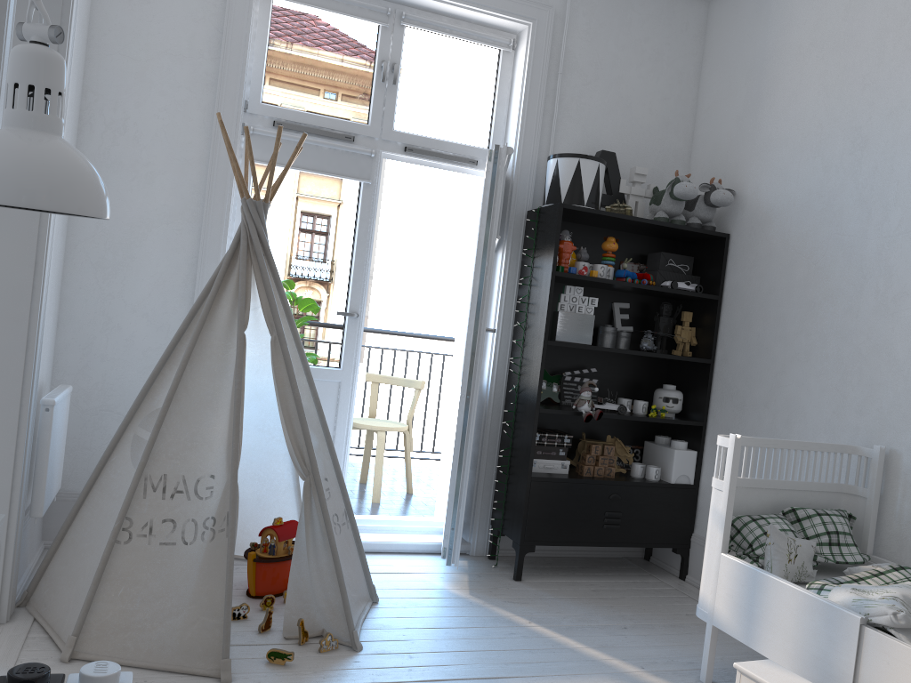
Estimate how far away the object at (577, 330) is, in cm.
362.5
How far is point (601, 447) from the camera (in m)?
3.796
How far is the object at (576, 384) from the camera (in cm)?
383.0
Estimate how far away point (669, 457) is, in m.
3.816
